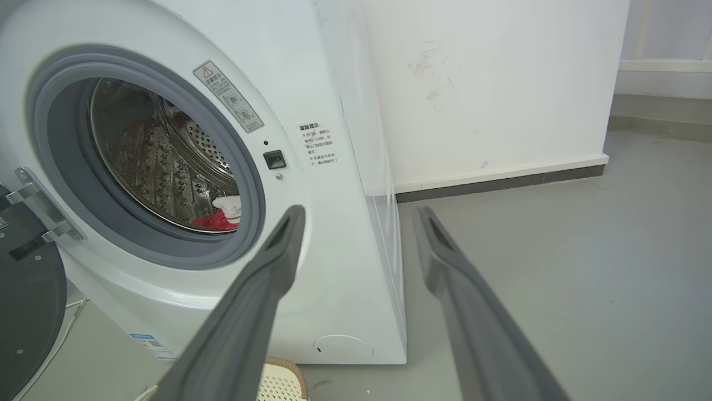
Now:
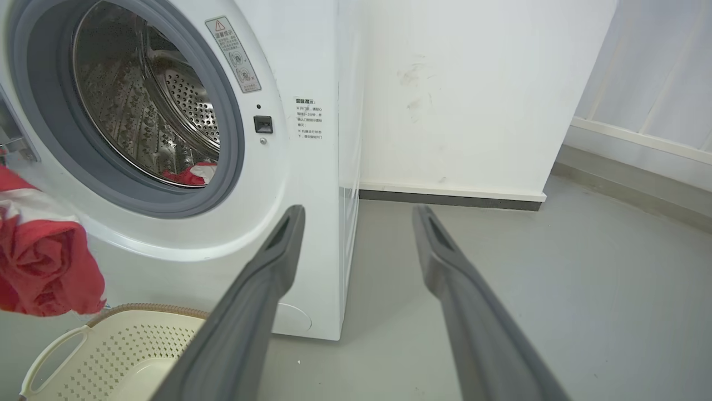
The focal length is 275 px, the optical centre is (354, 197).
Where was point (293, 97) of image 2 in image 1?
[296, 125]
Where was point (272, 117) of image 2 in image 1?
[282, 150]
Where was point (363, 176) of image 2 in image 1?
[396, 179]
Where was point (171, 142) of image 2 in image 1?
[205, 190]
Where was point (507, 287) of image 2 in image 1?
[586, 271]
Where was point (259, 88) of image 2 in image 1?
[261, 124]
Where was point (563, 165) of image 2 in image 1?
[621, 117]
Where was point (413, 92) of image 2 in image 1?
[430, 81]
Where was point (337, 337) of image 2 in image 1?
[404, 360]
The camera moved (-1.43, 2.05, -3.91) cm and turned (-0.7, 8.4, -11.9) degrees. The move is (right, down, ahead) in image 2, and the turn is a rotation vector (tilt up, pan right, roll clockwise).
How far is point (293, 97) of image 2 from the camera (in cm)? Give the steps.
In image 1: (296, 125)
Lens distortion: small
Corrected for the turn = (296, 125) rotated by (0.7, -8.4, 11.9) degrees = (270, 103)
Parallax in x = 270 − 293 = -23 px
Pixels from centre = 270 − 354 = -84 px
Depth = (focal length × move right − pixels from centre × move ahead) / parallax = (275 × (-1.43) − (-84) × (-3.91)) / (-23) = (-393.25 − 328.44) / (-23) = -721.69 / (-23) = 31.4 cm
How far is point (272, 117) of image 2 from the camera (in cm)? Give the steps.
In image 1: (282, 150)
Lens distortion: small
Corrected for the turn = (282, 150) rotated by (0.7, -8.4, 11.9) degrees = (249, 125)
Parallax in x = 249 − 272 = -23 px
Pixels from centre = 249 − 354 = -105 px
Depth = (focal length × move right − pixels from centre × move ahead) / parallax = (275 × (-1.43) − (-105) × (-3.91)) / (-23) = (-393.25 − 410.55) / (-23) = -803.8 / (-23) = 34.9 cm
